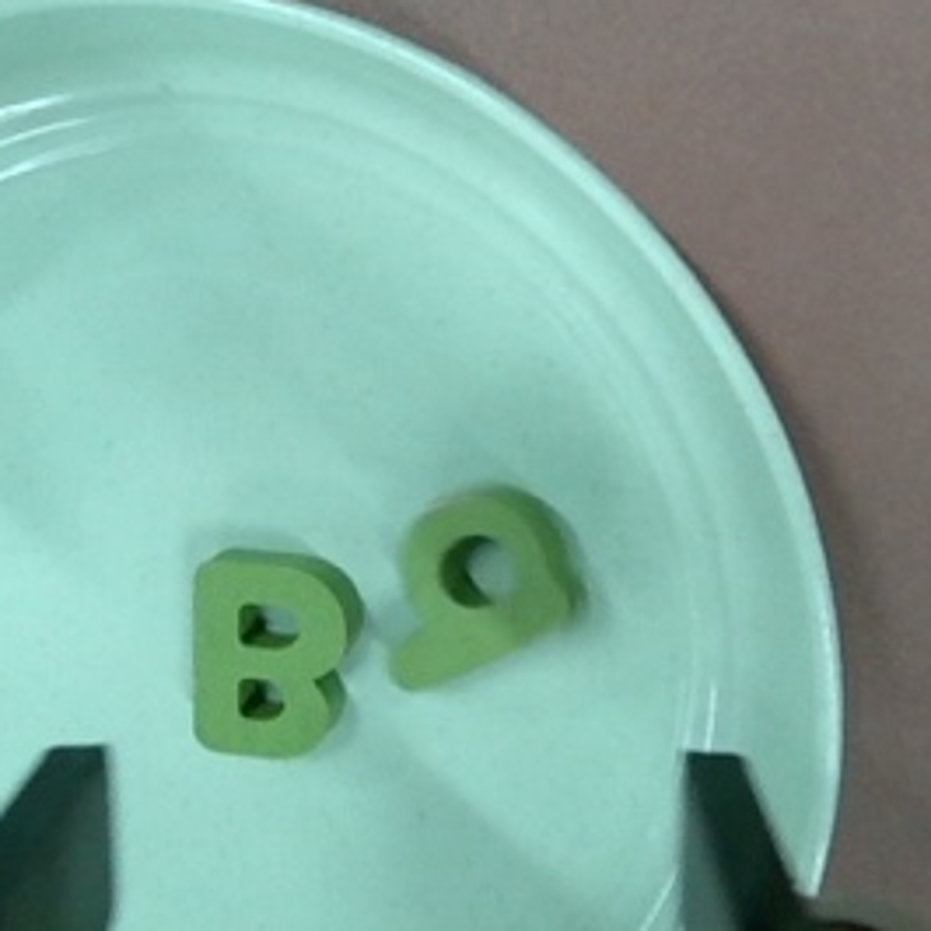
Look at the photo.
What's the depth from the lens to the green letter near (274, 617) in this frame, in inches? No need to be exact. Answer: Approximately 8 in
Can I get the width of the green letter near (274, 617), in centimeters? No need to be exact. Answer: Approximately 2 cm
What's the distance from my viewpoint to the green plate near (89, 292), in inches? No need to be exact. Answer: Approximately 8 in
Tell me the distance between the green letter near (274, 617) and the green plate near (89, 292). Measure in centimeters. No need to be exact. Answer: Approximately 6 cm
